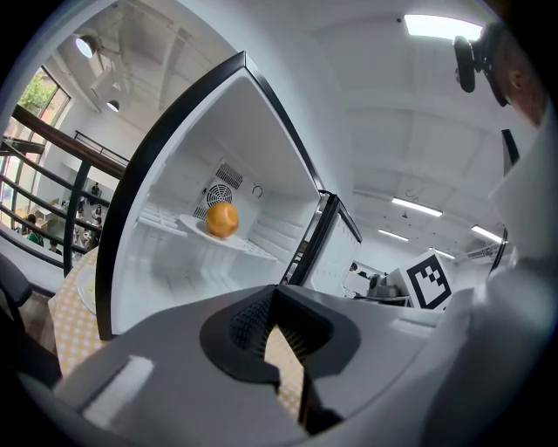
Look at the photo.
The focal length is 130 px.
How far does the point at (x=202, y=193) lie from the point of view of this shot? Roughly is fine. The point at (x=202, y=193) sits about 32 centimeters away.
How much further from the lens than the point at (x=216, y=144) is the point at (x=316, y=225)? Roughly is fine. Roughly 10 centimeters.
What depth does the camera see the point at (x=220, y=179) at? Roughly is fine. Approximately 35 centimeters.
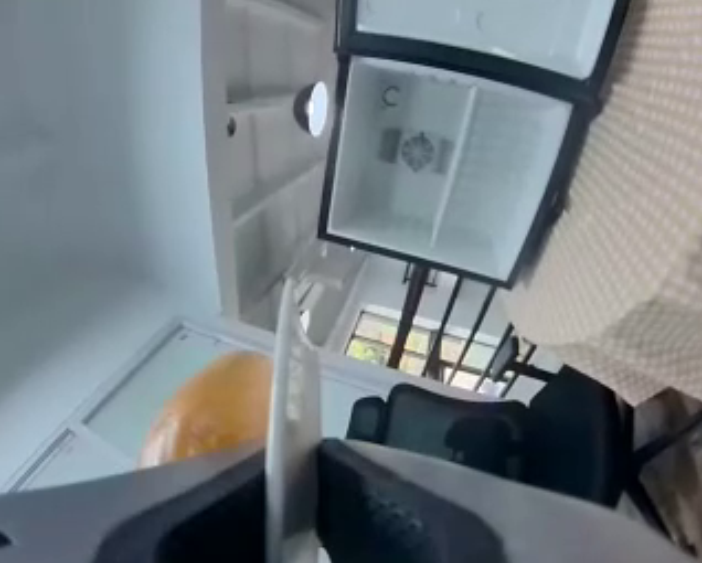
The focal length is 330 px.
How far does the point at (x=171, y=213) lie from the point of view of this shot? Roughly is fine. The point at (x=171, y=213) sits about 178 centimeters away.
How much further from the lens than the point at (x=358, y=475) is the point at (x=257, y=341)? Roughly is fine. Roughly 189 centimeters.
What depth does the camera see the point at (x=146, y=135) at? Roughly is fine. Approximately 155 centimeters.
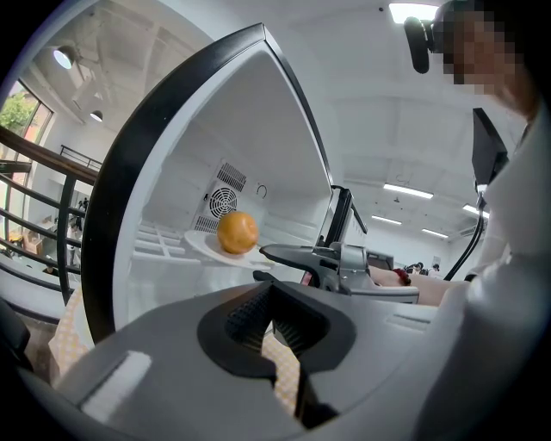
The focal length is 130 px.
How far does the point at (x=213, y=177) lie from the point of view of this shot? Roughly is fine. The point at (x=213, y=177) sits about 28 centimeters away.
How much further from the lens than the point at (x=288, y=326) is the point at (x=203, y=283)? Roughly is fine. Roughly 25 centimeters.
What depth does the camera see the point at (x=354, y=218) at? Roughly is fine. Approximately 43 centimeters.
